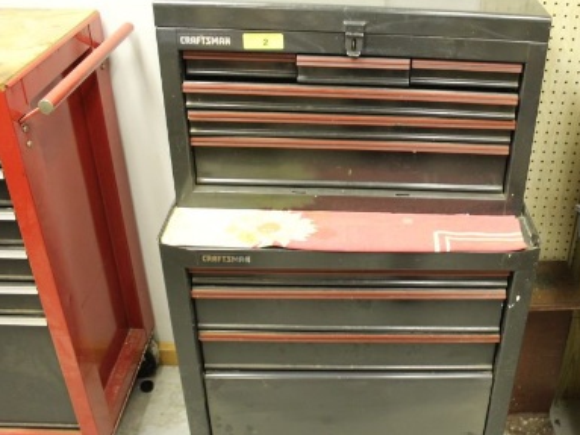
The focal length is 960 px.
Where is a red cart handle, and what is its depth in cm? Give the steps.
Position in the image: (81, 71)
Opposite edges: (23, 120), (132, 25)
Span in pixels = sqrt((132 - 23)^2 + (120 - 25)^2) = 145 px
Actual span: about 26.2 cm
Distance from the camera = focal length * actual span / span in pixels = 960 * 26.2 / 145 = 173.5 cm
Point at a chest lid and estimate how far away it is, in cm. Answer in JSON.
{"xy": [352, 2], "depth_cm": 160.9}
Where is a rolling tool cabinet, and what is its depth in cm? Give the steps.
Position in the image: (349, 88)
Opposite edges: (164, 79), (536, 97)
Span in pixels = sqrt((536 - 164)^2 + (97 - 79)^2) = 372 px
Actual span: about 64.7 cm
Distance from the camera = focal length * actual span / span in pixels = 960 * 64.7 / 372 = 167.0 cm
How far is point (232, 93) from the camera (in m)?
1.637
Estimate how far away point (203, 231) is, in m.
1.690
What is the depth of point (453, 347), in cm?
183.7
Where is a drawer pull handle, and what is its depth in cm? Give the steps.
Position in the image: (353, 146)
Opposite edges: (190, 140), (508, 149)
Span in pixels = sqrt((508 - 190)^2 + (149 - 140)^2) = 318 px
Actual span: about 56.3 cm
Distance from the camera = focal length * actual span / span in pixels = 960 * 56.3 / 318 = 170.0 cm
